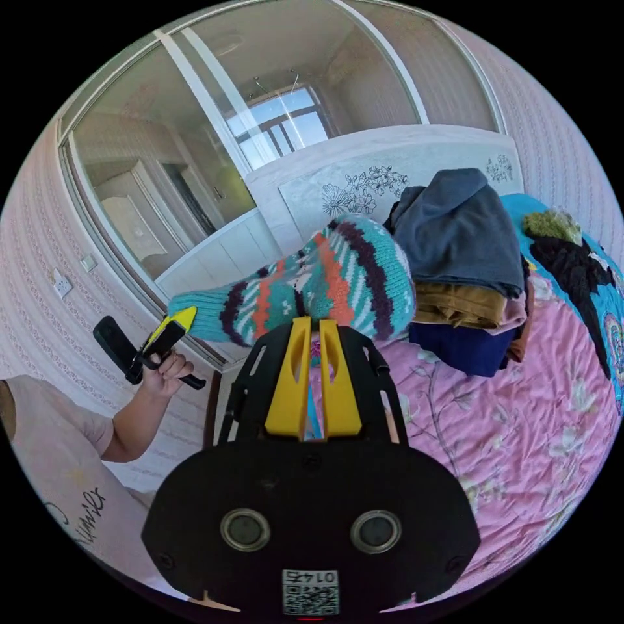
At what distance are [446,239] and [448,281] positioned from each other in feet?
0.18

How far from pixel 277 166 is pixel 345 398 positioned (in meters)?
0.66

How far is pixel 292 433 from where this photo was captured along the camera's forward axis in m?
0.06

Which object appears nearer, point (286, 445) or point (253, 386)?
point (286, 445)

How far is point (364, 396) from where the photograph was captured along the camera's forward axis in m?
0.07

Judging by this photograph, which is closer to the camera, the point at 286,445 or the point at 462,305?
the point at 286,445

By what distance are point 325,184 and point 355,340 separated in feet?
2.01

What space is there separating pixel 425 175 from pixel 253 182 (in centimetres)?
62.8

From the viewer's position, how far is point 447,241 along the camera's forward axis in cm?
18.8

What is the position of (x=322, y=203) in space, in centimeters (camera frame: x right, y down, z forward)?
(4.0, -38.6, 54.9)

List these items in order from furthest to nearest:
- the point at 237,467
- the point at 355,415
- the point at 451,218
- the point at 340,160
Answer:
the point at 340,160 > the point at 451,218 > the point at 355,415 > the point at 237,467

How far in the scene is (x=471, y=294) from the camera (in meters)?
0.17

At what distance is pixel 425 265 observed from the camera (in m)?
0.22

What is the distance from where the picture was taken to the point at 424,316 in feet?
0.82

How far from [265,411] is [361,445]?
0.04 metres

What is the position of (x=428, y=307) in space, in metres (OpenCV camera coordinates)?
(0.177, -0.016, 0.241)

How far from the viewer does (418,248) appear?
0.23 m

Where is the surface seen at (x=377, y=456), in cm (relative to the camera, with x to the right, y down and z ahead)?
(2.0, 4.2, 4.4)

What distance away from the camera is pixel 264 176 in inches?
18.86

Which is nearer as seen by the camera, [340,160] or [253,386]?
[253,386]

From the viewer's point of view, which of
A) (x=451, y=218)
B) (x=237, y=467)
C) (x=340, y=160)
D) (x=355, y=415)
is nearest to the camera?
(x=237, y=467)

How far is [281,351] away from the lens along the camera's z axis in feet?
0.30
